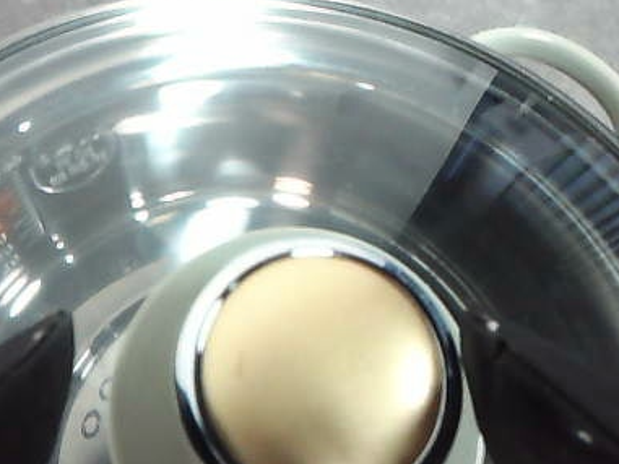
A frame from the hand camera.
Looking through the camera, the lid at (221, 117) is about 22.4 cm away.
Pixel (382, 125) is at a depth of 23.3 cm.
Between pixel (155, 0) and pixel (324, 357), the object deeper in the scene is pixel (155, 0).
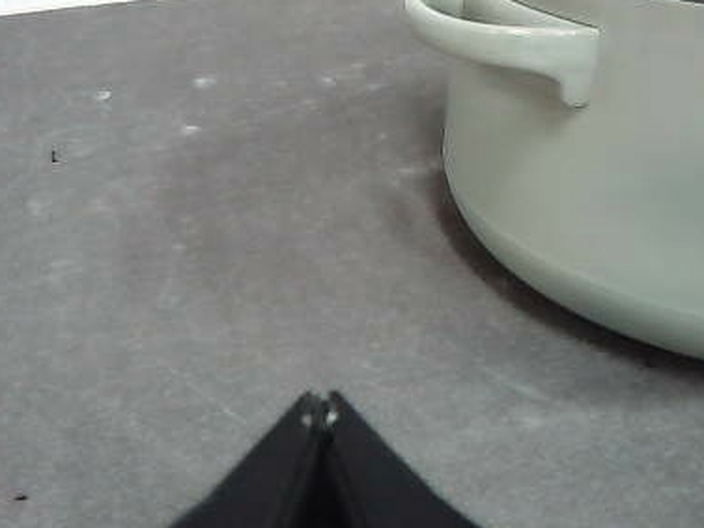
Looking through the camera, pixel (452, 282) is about 35.4 cm away.
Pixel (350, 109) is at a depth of 50.3 cm.
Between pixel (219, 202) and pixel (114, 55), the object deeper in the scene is pixel (114, 55).
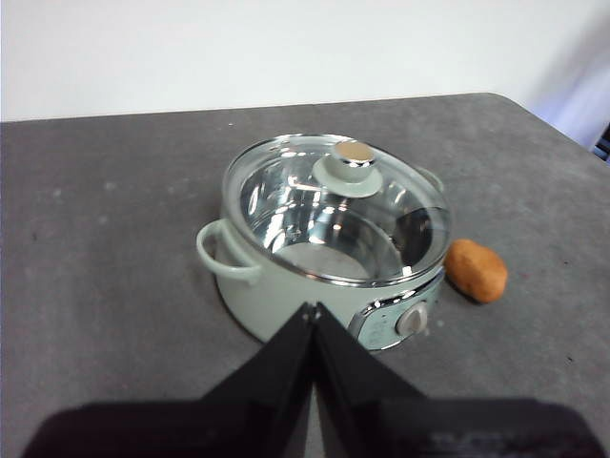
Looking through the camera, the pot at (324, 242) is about 57.7 cm away.
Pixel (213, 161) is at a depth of 69.6 cm.
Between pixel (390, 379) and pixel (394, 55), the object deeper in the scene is pixel (394, 55).
